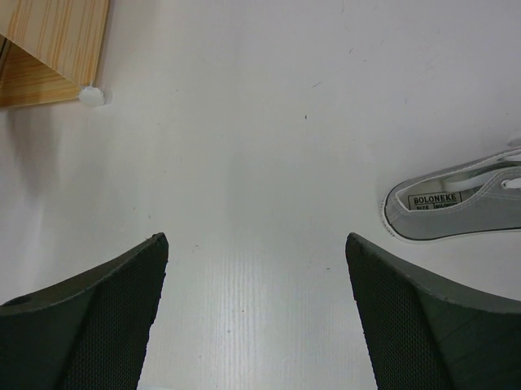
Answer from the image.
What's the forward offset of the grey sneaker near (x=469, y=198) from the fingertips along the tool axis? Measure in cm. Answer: 9.5
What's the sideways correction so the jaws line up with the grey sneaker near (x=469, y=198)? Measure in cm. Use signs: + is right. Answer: +18.7
